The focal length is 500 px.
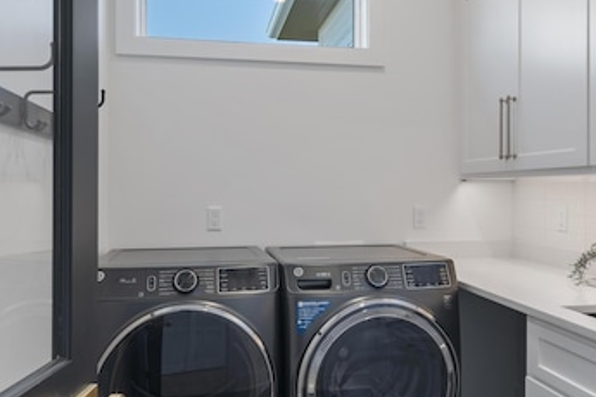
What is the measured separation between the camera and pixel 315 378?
71.6 inches

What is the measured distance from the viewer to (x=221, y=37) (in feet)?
8.20

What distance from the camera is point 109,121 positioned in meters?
2.36

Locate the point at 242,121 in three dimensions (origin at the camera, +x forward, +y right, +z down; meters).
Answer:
(2.47, -0.27, -0.38)

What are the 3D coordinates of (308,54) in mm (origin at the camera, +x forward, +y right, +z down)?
(2497, 57, -726)

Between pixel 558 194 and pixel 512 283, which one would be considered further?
pixel 558 194

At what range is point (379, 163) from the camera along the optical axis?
102 inches

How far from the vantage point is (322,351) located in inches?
71.8

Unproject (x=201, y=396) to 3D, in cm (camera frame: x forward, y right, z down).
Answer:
(181, -34, 71)

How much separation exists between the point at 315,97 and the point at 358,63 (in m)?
0.29

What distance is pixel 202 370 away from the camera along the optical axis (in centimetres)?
180

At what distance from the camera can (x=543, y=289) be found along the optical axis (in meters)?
1.83

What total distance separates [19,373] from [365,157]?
2037 millimetres

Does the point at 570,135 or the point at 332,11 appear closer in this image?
the point at 570,135

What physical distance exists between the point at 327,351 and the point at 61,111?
1.33 meters

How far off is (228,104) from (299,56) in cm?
43

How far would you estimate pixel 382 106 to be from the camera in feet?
8.50

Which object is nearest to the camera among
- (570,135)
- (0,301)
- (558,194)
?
(0,301)

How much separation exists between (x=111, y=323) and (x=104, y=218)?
0.73m

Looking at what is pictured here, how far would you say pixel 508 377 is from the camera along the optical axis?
266 centimetres

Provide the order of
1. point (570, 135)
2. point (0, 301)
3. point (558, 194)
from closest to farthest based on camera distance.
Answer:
point (0, 301) < point (570, 135) < point (558, 194)

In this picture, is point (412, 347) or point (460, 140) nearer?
point (412, 347)

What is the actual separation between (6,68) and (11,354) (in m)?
0.44
